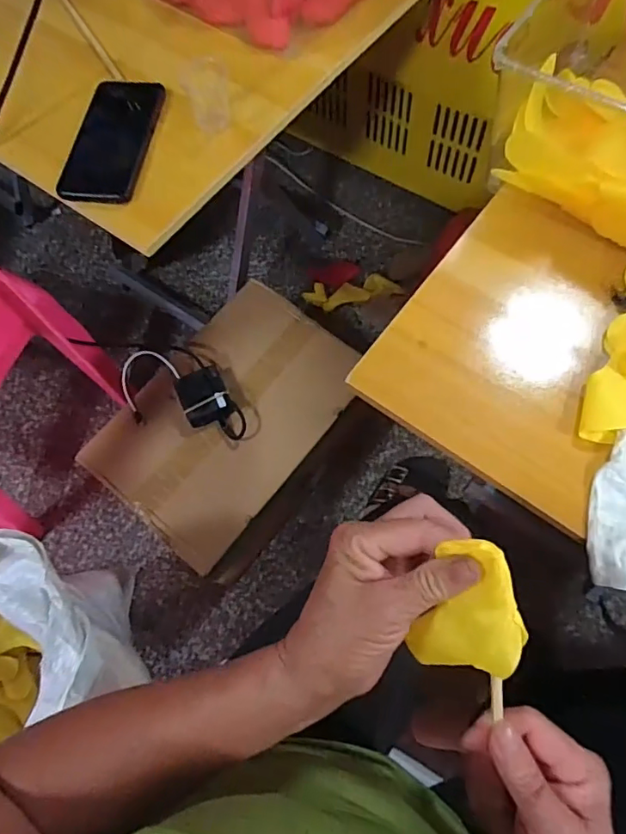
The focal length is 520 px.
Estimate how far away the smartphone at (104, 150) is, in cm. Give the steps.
Opposite edges: (132, 82), (90, 202)
Physical size across the view ≈ 13.2 cm
Apparent size = √((132 − 90)² + (202 − 82)²) = 127 px
Distance = focal length × physical size / apparent size = 520 × 13.2 / 127 = 54.0 cm
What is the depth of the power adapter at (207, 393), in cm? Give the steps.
Opposite edges: (198, 368), (224, 423)
Physical size across the view ≈ 9.4 cm
Apparent size = √((224 − 198)² + (423 − 368)²) = 61 px
Distance = focal length × physical size / apparent size = 520 × 9.4 / 61 = 80.1 cm
